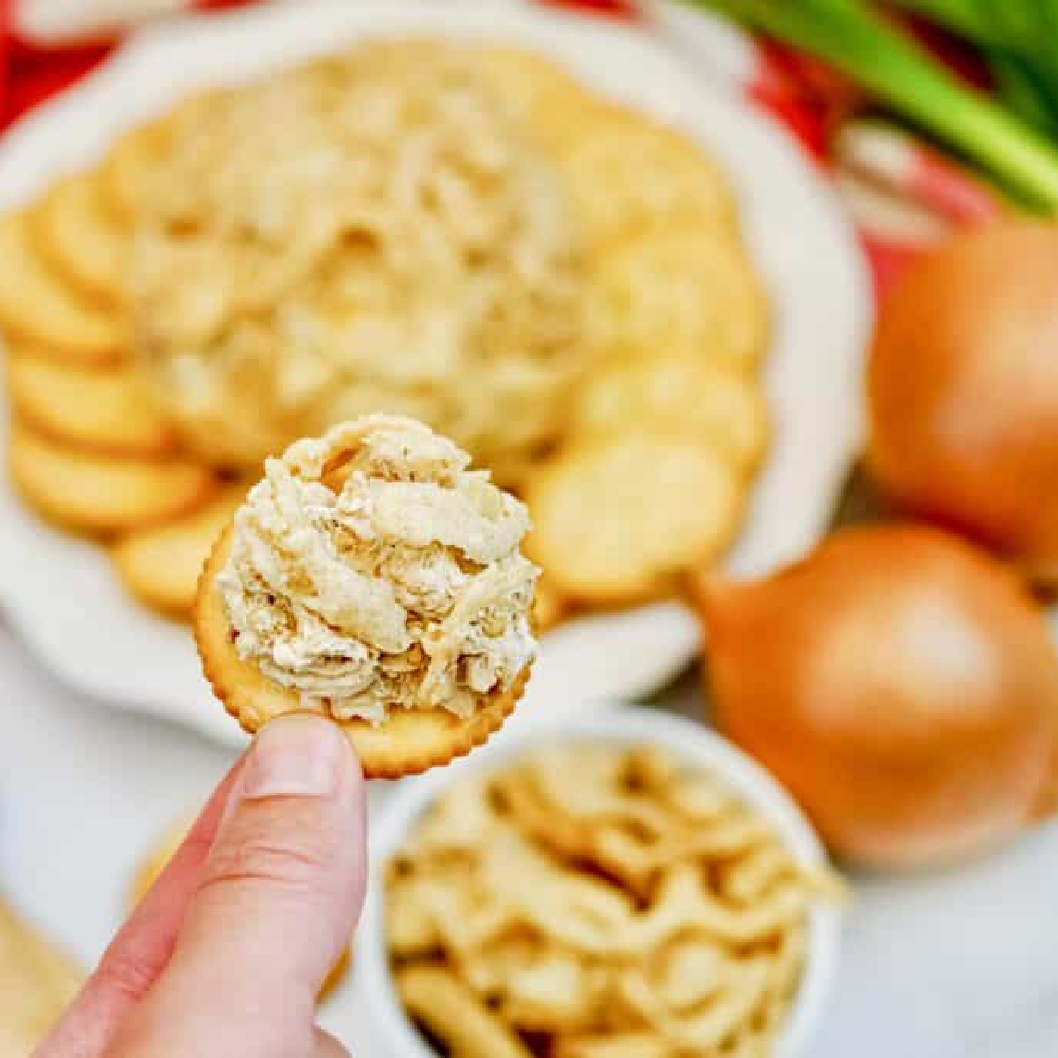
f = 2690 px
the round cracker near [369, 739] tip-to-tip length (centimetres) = 4.3
